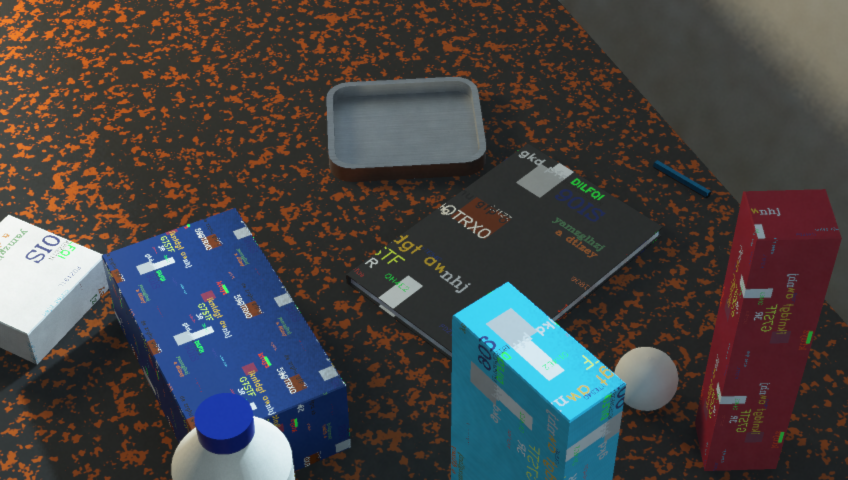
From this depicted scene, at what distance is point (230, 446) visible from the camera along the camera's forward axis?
2.390 feet

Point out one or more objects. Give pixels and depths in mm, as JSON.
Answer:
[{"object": "tray", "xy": [405, 129], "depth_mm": 1087}]

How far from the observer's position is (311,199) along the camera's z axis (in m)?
1.038

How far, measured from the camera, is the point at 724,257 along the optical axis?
0.994m

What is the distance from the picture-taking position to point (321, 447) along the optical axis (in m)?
0.867

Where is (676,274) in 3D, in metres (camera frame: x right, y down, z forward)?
(0.174, 0.024, 0.983)

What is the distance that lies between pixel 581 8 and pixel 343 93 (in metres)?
0.670

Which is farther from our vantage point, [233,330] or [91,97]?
[91,97]

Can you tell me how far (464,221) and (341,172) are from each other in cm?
10.4

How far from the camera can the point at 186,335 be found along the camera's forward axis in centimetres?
86.6

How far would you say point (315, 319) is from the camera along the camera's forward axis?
3.140ft

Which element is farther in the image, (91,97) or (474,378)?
(91,97)

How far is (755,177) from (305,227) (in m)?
0.615

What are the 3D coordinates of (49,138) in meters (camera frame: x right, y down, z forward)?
(-0.285, -0.077, 1.087)

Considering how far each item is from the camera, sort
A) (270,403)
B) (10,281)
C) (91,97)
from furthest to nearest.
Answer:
(91,97) > (10,281) > (270,403)

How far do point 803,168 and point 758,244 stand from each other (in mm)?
679

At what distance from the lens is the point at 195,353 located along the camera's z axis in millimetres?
856

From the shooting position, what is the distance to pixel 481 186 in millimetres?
1033
